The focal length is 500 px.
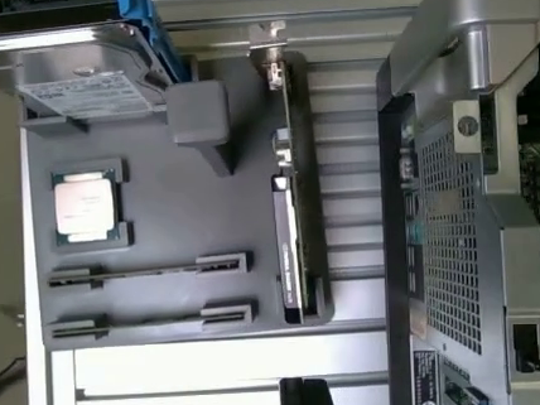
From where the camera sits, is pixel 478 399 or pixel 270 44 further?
pixel 270 44

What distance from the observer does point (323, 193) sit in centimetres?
37.9

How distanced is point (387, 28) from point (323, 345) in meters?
0.249

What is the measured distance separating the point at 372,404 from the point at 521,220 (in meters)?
0.214

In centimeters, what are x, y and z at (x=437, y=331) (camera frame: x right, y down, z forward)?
(9.9, 7.6, 29.3)

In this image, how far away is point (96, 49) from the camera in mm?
245

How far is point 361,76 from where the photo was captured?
385mm

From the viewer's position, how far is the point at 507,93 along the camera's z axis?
0.738ft

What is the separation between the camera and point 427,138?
30.5 centimetres

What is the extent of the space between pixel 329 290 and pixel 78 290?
0.597 feet

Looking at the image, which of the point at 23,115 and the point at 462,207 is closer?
the point at 462,207

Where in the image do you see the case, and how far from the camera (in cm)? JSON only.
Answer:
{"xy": [468, 215], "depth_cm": 24.1}

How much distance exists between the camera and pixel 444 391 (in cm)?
34.2

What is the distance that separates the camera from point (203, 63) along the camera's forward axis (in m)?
0.382

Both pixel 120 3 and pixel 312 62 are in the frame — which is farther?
pixel 312 62

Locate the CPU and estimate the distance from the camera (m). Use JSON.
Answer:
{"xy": [86, 207], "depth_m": 0.359}

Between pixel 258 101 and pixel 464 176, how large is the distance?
7.13 inches

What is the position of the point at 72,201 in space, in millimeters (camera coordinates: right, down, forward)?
(-144, -1, 359)

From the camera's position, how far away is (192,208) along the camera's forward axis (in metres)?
0.371
